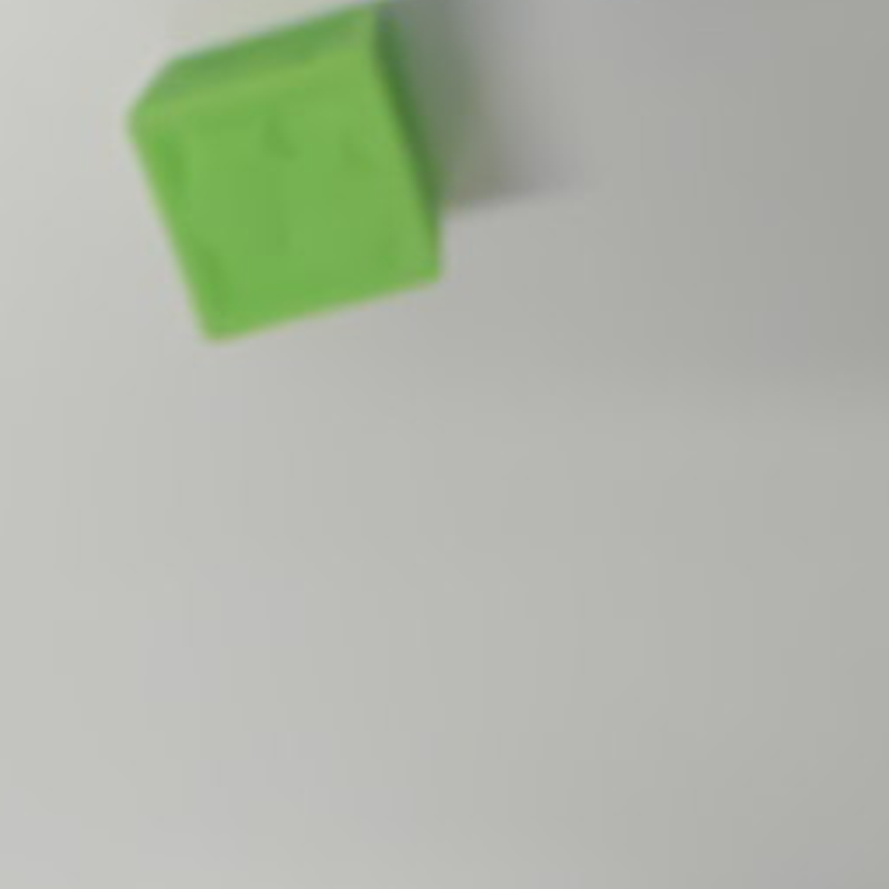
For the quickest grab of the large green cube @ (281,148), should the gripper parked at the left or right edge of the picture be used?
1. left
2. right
1
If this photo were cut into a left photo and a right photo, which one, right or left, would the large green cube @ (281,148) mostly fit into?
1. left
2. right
1
